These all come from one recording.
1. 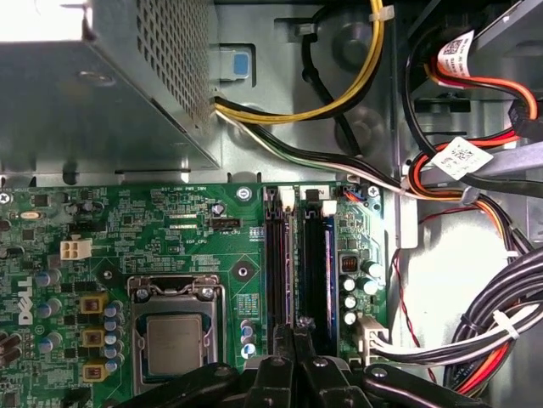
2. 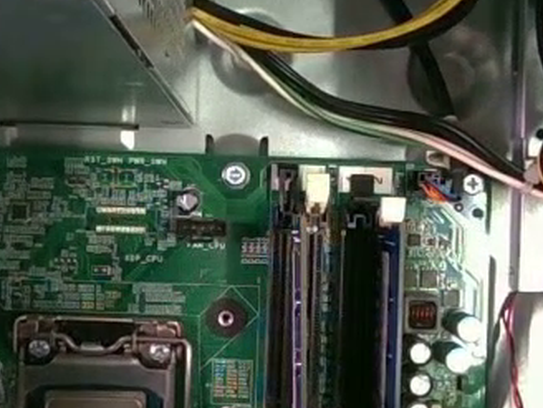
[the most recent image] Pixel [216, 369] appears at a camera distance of 7.9 inches.
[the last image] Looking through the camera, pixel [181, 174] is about 7.9 inches away.
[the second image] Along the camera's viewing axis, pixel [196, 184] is 7.9 inches out.
